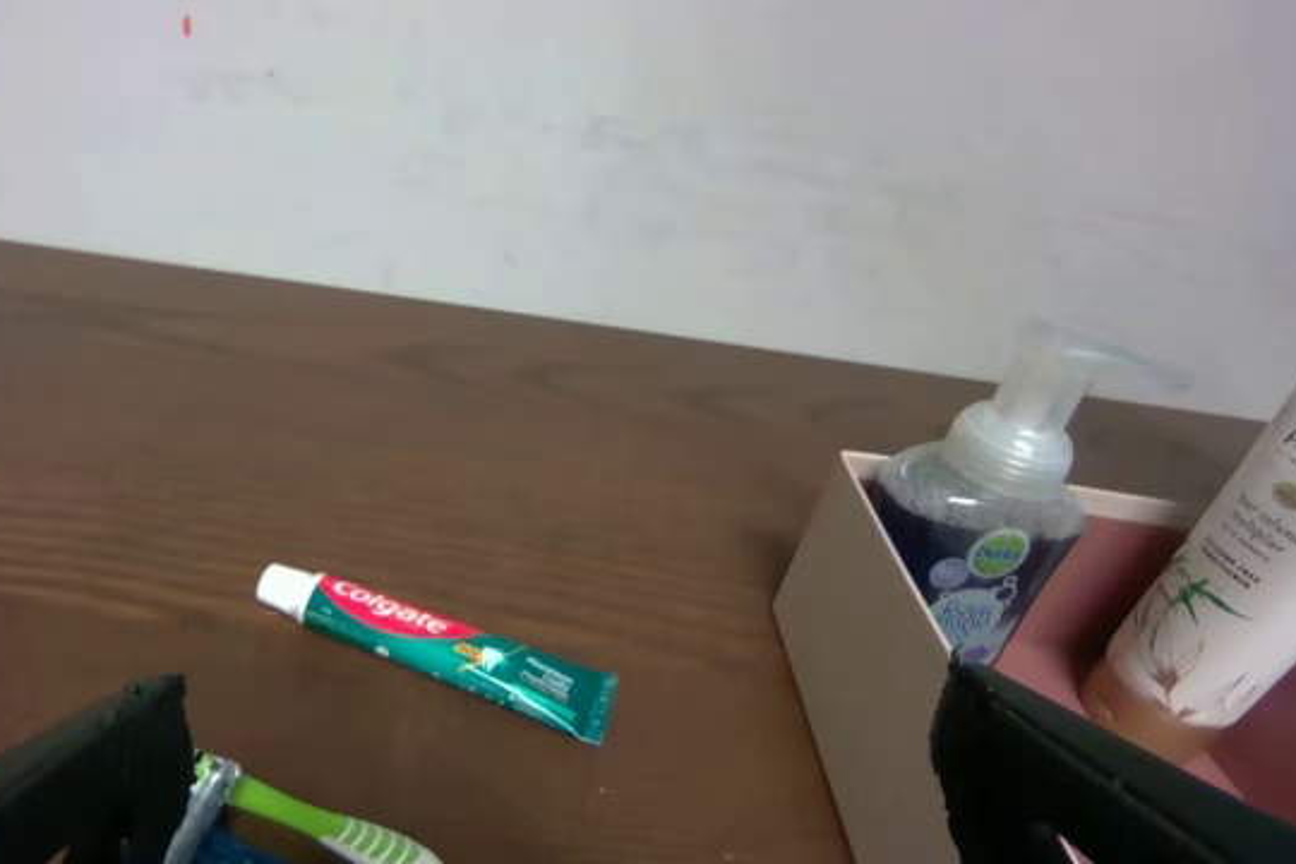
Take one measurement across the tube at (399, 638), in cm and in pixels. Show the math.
Physical span ≈ 14.7 cm
Opposite edges: (257, 589), (610, 711)
Apparent span = sqrt((610 - 257)^2 + (711 - 589)^2) = 373 px
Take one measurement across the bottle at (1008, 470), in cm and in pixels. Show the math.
Physical span ≈ 6.3 cm
Opposite edges: (950, 430), (1084, 523)
Apparent span = sqrt((1084 - 950)^2 + (523 - 430)^2) = 163 px
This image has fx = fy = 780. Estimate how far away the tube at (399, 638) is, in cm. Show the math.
Depth = focal length * physical span / apparent span = 780 * 14.7 / 373 = 30.7 cm
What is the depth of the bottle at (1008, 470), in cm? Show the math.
Depth = focal length * physical span / apparent span = 780 * 6.3 / 163 = 30.1 cm
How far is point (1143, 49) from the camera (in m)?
0.527
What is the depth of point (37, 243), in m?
0.564
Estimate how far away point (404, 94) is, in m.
0.520
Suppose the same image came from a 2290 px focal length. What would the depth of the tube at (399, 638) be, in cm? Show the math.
Depth = focal length * physical span / apparent span = 2290 * 14.7 / 373 = 90.2 cm
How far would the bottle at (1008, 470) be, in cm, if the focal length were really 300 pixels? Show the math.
Depth = focal length * physical span / apparent span = 300 * 6.3 / 163 = 11.6 cm
